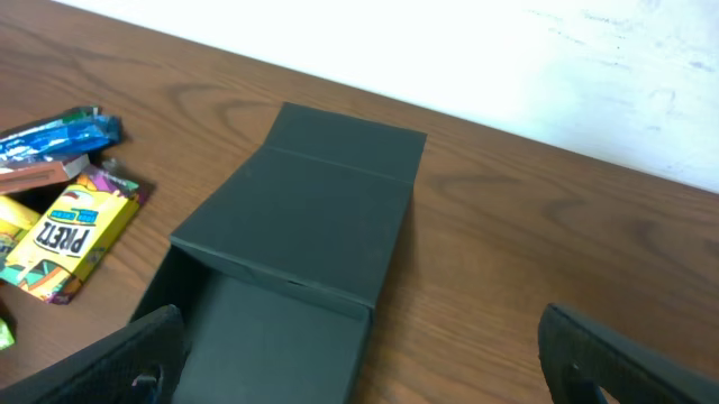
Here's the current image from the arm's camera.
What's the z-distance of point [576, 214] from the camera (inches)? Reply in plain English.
Point [576, 214] sits 16.3 inches from the camera.

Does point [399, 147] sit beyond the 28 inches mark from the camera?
Nope.

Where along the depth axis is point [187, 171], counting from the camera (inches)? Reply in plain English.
Point [187, 171] lies at roughly 18.2 inches from the camera.

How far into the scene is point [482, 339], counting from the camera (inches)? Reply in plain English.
The depth at point [482, 339] is 14.2 inches.

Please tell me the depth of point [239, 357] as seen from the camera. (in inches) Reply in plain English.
The camera sees point [239, 357] at a depth of 14.2 inches.

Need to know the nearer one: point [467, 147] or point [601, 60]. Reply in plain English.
Of point [467, 147] and point [601, 60], nearest the camera position is point [601, 60].

